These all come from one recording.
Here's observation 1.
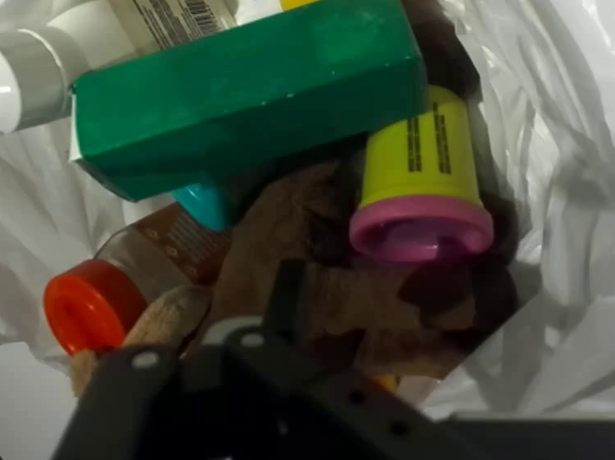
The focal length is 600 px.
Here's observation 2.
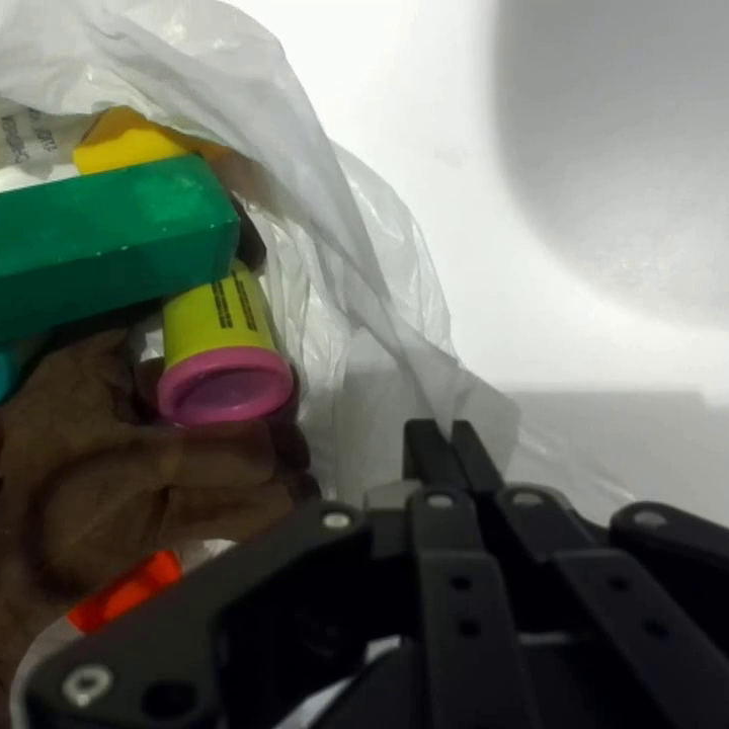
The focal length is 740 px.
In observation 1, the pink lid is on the right.
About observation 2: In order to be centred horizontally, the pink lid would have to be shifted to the right.
